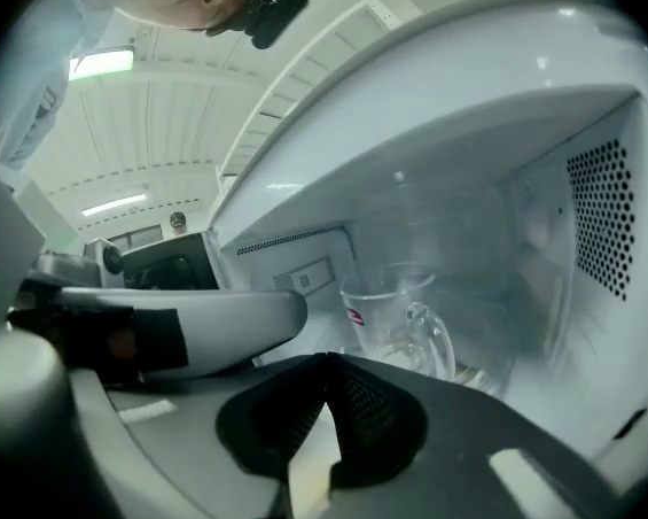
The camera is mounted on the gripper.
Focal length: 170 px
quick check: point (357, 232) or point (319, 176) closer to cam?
point (319, 176)
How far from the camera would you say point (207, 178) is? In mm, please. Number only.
2902
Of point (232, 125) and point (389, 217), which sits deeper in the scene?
point (232, 125)
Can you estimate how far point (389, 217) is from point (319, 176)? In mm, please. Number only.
269
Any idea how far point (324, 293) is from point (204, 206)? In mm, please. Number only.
5276
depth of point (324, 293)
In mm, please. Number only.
325
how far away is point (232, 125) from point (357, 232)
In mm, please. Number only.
2848
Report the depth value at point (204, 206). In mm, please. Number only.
4173
